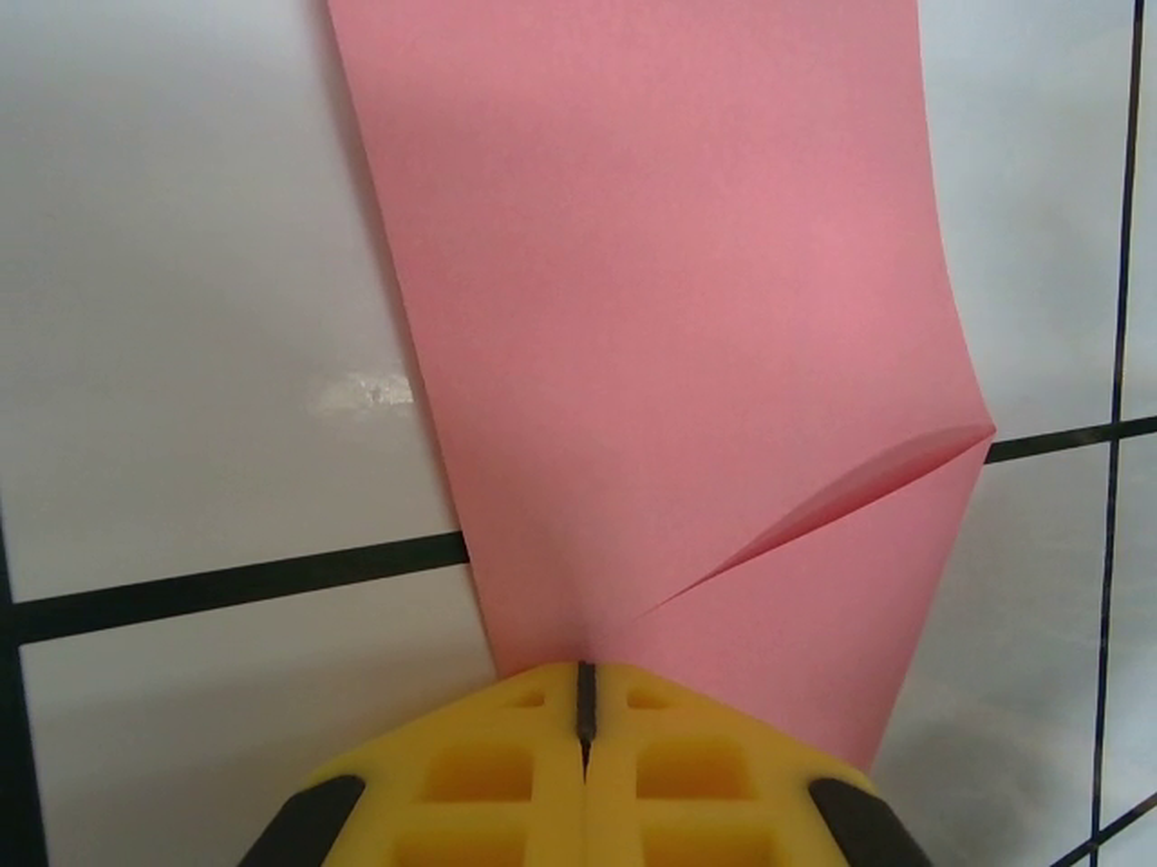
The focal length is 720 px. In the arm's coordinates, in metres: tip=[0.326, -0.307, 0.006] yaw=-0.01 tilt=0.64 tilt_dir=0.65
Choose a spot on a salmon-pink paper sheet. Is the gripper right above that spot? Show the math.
Salmon-pink paper sheet: pixel (713, 423)
Where the gripper would land: (579, 692)
Gap right in the image ~ 0.022 m
Gap up in the image ~ 0.035 m
Image right, in the arm's axes = (cos(yaw), sin(yaw)) = (cos(-0.01), sin(-0.01)) = (1.000, -0.010)
Image up, in the arm's axes = (-sin(yaw), cos(yaw)) = (0.010, 1.000)
Move = gap right * image right + gap up * image up = 0.022 * (1.000, -0.010) + 0.035 * (0.010, 1.000) = (0.022, 0.035) m
New position = tip + move = (0.326, -0.307) + (0.022, 0.035) = (0.348, -0.272) m
Distance to move = sqrt(0.022**2 + 0.035**2) = 0.041 m
Lined up (within 0.02 m)? 0.041 >= 0.02, so no
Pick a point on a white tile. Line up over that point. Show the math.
White tile: pixel (986, 759)
Where the gripper would land: (579, 692)
Gap right in the image ~ 0.096 m
Gap up in the image ~ -0.037 m
Image right, in the arm's axes = (cos(yaw), sin(yaw)) = (cos(-0.01), sin(-0.01)) = (1.000, -0.010)
Image up, in the arm's axes = (-sin(yaw), cos(yaw)) = (0.010, 1.000)
Move = gap right * image right + gap up * image up = 0.096 * (1.000, -0.010) + (-0.037) * (0.010, 1.000) = (0.096, -0.038) m
New position = tip + move = (0.326, -0.307) + (0.096, -0.038) = (0.422, -0.345) m
Distance to move = sqrt(0.096**2 + (-0.038)**2) = 0.103 m
Lined up to begin with (within 0.02 m)? 0.103 >= 0.02, so no
